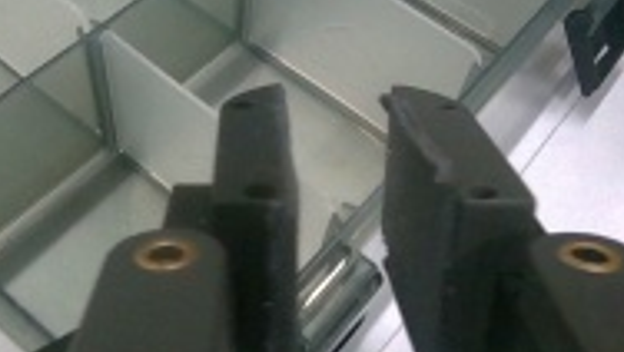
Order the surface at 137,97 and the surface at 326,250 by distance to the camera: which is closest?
The surface at 326,250

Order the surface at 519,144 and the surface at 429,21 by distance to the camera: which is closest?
The surface at 429,21

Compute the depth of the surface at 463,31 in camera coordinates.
Roughly 0.210 metres

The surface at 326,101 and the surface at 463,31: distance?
Roughly 0.049 metres

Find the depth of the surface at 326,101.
Roughly 0.190 metres

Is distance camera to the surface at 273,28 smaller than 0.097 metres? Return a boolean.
False

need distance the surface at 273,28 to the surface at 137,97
Roughly 0.052 metres

